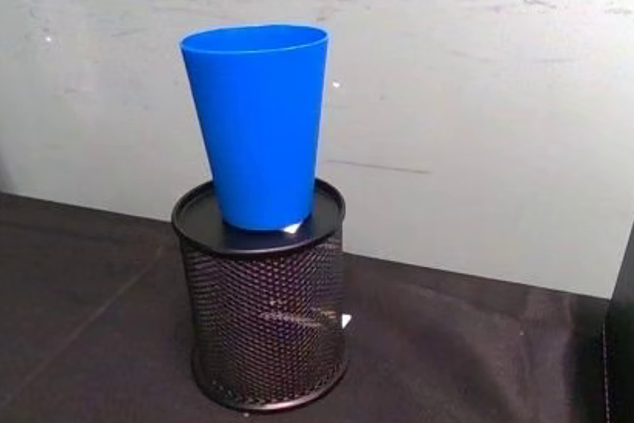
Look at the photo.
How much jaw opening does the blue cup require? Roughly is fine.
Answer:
5 centimetres
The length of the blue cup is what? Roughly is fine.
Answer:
10 centimetres
